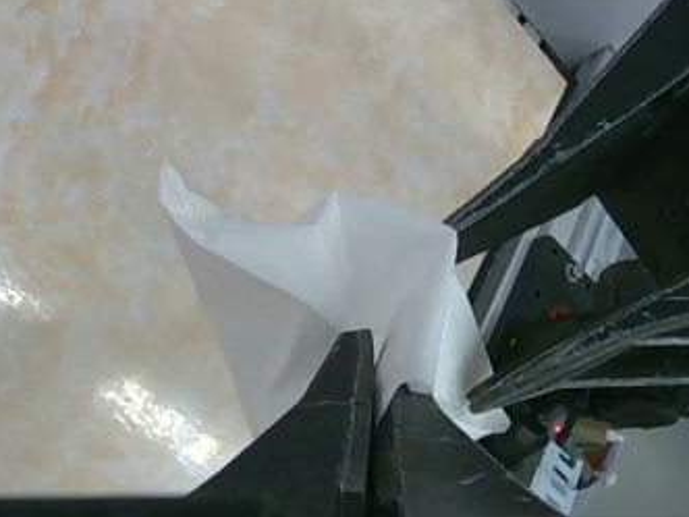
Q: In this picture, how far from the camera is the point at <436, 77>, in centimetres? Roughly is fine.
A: roughly 56 cm
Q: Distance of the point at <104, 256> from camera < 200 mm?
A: nope
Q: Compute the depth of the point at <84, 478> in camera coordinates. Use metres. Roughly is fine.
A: roughly 0.37 m
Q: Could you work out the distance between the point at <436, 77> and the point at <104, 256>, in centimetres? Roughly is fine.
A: roughly 28 cm
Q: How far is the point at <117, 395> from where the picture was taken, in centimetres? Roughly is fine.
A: roughly 38 cm
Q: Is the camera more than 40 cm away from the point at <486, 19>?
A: yep
